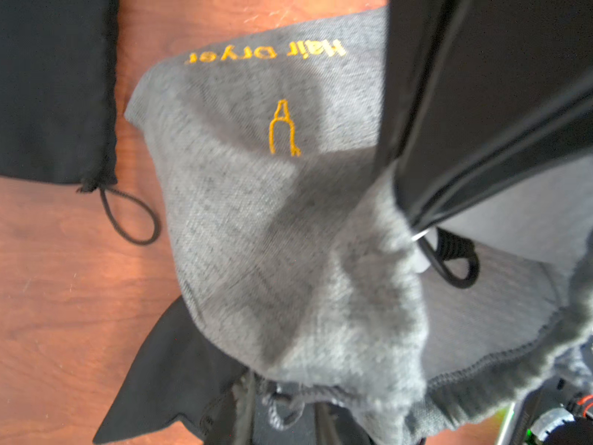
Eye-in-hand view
Point <37, 95> is at a depth of 0.170 meters.
The vector from point <237, 158> to point <37, 95> has a length of 0.170 meters.
Of the pair point <7, 316> and point <237, 158>, the one farther out is point <7, 316>.
Looking at point <189, 153> and point <330, 51>, the one further back is point <330, 51>.
Point <251, 286> is at a depth of 0.109 meters.
Point <19, 400> lies at roughly 0.208 meters from the camera.
